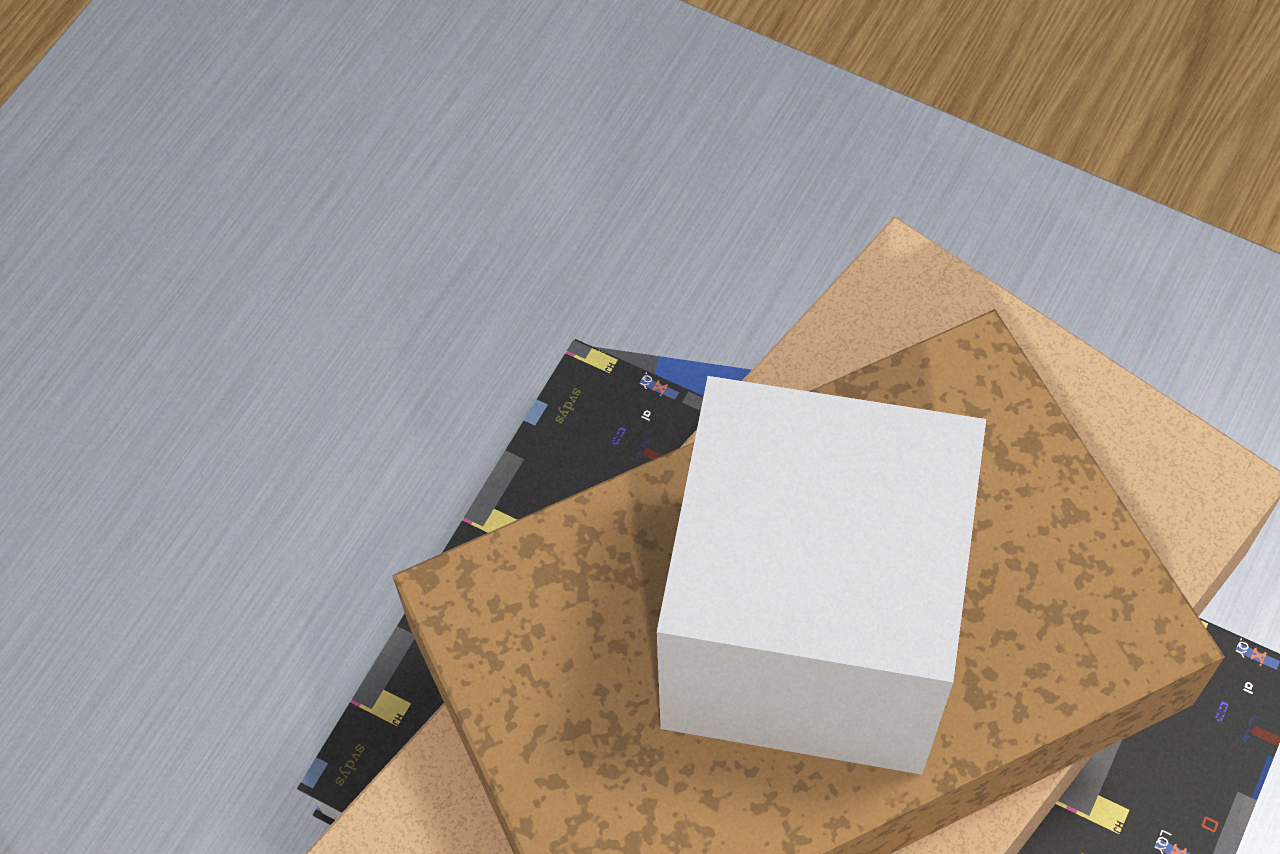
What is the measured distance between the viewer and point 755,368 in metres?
0.47

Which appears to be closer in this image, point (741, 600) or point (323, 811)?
point (741, 600)

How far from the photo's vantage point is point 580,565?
0.42 m

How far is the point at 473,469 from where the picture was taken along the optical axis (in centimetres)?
55.1

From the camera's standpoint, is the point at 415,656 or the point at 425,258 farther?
the point at 425,258

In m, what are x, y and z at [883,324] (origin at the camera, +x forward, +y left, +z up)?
(0.476, -0.058, 0.024)

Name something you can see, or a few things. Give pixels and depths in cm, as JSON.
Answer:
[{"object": "block", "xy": [818, 574], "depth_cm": 35.7}]

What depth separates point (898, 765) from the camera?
39.1 centimetres

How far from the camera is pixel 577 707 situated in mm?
401

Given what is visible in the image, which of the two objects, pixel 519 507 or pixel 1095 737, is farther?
pixel 519 507

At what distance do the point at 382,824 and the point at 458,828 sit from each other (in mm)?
16

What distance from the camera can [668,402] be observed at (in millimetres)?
518

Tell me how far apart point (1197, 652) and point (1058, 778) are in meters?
0.04

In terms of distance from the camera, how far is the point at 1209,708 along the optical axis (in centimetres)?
47.7

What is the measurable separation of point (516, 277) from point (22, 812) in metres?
0.20

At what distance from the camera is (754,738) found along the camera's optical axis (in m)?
0.39

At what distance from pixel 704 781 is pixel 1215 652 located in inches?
4.20

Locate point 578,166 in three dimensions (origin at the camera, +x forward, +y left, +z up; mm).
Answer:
(596, 18, 78)
